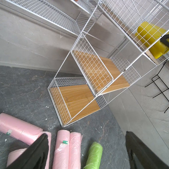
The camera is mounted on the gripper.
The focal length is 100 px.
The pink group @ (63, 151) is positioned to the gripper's left.
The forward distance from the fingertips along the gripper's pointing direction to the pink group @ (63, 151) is 5 in.
